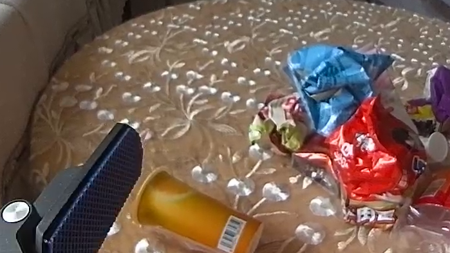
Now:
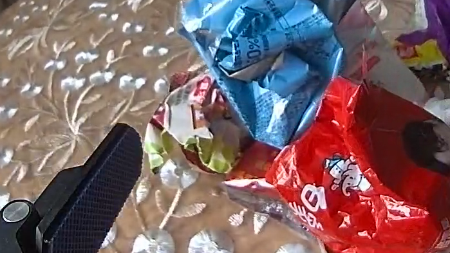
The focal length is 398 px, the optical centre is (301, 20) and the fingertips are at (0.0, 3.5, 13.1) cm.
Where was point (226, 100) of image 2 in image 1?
[304, 110]
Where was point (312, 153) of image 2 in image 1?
[350, 129]
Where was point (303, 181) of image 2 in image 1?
[344, 141]
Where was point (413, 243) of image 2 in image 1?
[388, 181]
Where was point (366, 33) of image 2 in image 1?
[388, 92]
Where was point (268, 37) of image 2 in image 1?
[336, 79]
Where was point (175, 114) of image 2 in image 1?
[275, 111]
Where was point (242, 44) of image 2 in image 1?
[322, 80]
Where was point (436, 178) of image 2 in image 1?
[403, 149]
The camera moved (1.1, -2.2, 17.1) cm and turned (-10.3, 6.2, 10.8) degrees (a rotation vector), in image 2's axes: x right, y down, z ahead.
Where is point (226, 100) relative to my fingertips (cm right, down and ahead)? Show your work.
Same point in image 1: (304, 110)
Lens distortion: small
Corrected for the turn = (304, 110) rotated by (10.3, -6.2, -10.8) degrees = (271, 39)
Parallax in y = 39 - 100 = -61 px
Pixels from centre = 39 - 20 = 19 px
Depth = (focal length * move down - pixels from centre * move ahead) / parallax = (398 * (-2.2) - 19 * 17.1) / (-61) = (-875.6 - 324.9) / (-61) = -1200.5 / (-61) = 19.7 cm
Right of the camera ~ -3.8 cm
Down from the camera ~ 4.1 cm
From the fingertips = (right, down, depth) - fingertips = (-3.8, 4.1, 19.7) - (0.0, 3.5, 13.1) = (-3.8, 0.6, 6.6) cm
Between the fingers? no
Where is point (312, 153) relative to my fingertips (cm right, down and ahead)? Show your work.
Same point in image 1: (350, 129)
Lens distortion: small
Corrected for the turn = (350, 129) rotated by (10.3, -6.2, -10.8) degrees = (318, 48)
Parallax in y = 48 - 153 = -105 px
Pixels from centre = 48 - 20 = 28 px
Depth = (focal length * move down - pixels from centre * move ahead) / parallax = (398 * (-2.2) - 28 * 17.1) / (-105) = (-875.6 - 478.8) / (-105) = -1354.4 / (-105) = 12.9 cm
Right of the camera ~ 0.4 cm
Down from the camera ~ 4.5 cm
From the fingertips = (right, down, depth) - fingertips = (0.4, 4.5, 12.9) - (0.0, 3.5, 13.1) = (0.4, 1.0, -0.2) cm
Between the fingers? yes
